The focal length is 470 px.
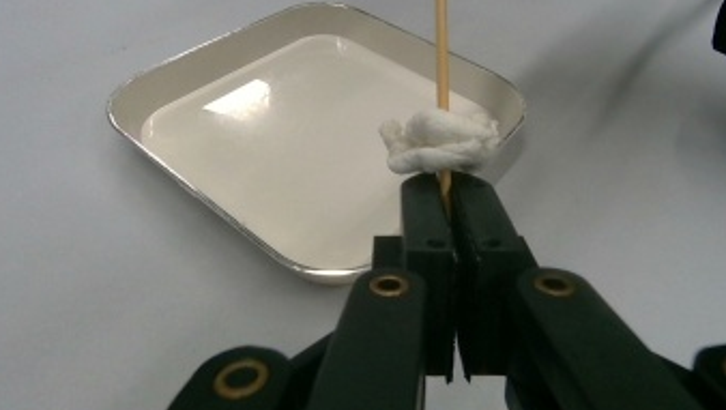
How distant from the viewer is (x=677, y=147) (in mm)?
233

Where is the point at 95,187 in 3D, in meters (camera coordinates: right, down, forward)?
(-0.109, -0.007, 0.198)

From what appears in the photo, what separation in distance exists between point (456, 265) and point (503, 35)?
26.3cm

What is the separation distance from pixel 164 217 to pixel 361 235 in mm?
78

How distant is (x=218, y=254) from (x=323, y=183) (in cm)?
5.2

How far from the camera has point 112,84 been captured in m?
0.243

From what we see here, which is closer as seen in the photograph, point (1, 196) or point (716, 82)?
point (1, 196)

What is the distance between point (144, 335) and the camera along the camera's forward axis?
15.7 centimetres

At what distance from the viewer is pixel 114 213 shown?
0.190m

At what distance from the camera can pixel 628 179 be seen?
0.216 meters

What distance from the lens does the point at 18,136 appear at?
0.216 m

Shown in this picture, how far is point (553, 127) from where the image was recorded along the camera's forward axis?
239mm

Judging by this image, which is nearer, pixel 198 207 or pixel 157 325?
pixel 157 325

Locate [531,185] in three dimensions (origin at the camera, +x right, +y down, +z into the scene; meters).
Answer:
(0.078, -0.009, 0.210)

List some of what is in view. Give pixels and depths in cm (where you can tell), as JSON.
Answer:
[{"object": "cotton wad", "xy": [441, 142], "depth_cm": 9.3}, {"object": "stick", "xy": [439, 24]}]

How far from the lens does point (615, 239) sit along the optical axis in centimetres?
19.2

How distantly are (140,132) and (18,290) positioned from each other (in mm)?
81

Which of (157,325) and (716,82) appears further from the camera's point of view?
(716,82)
